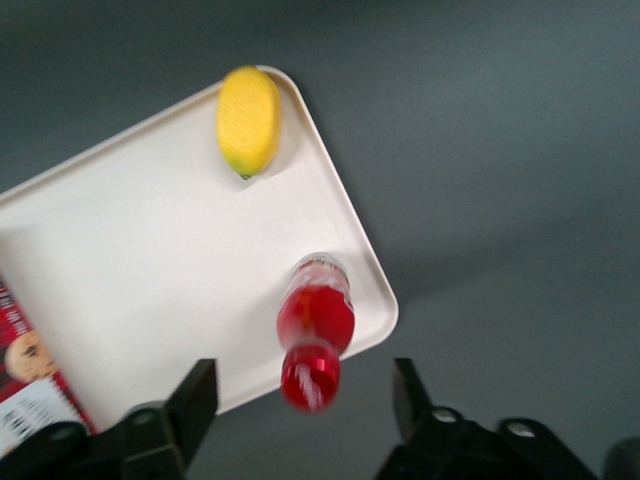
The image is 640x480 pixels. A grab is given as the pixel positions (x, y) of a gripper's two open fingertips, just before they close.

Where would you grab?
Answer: [[264, 340], [358, 344]]

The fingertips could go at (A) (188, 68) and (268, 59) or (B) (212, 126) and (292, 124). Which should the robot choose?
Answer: B

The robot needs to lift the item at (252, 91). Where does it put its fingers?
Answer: [[211, 125], [293, 127]]

